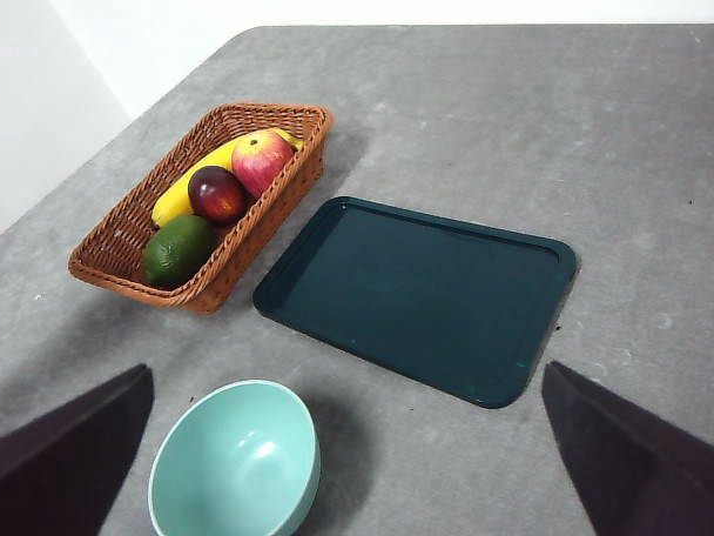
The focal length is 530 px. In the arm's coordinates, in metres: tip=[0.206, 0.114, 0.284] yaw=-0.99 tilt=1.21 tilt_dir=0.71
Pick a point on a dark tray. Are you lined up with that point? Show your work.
Dark tray: at (446, 301)
Where the gripper would land if lowered straight down: below the picture
Error right in the picture ≈ 0.003 m
Error up in the picture ≈ 0.235 m
Picture right, in the arm's axes = (cos(yaw), sin(yaw)) = (cos(-0.99), sin(-0.99)) = (0.549, -0.836)
Picture up, in the arm's axes = (-sin(yaw), cos(yaw)) = (0.836, 0.549)
Move = error right × picture right + error up × picture up = 0.003 × (0.549, -0.836) + 0.235 × (0.836, 0.549) = (0.198, 0.127) m
Target = tip + move = (0.206, 0.114) + (0.198, 0.127) = (0.404, 0.241) m
Distance to move = √(0.198² + 0.127²) = 0.235 m
Lined up (within 0.02 m)? 0.235 ≥ 0.02, so no
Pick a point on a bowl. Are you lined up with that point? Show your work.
Bowl: at (235, 471)
Where the gripper would land if lowered straight down: below the picture
Error right in the picture ≈ -0.176 m
Error up in the picture ≈ 0.112 m
Picture right, in the arm's axes = (cos(yaw), sin(yaw)) = (cos(-0.99), sin(-0.99)) = (0.549, -0.836)
Picture up, in the arm's axes = (-sin(yaw), cos(yaw)) = (0.836, 0.549)
Move = error right × picture right + error up × picture up = -0.176 × (0.549, -0.836) + 0.112 × (0.836, 0.549) = (-0.003, 0.209) m
Target = tip + move = (0.206, 0.114) + (-0.003, 0.209) = (0.203, 0.323) m
Distance to move = √((-0.003)² + 0.209²) = 0.209 m
Lined up (within 0.02 m)? 0.209 ≥ 0.02, so no
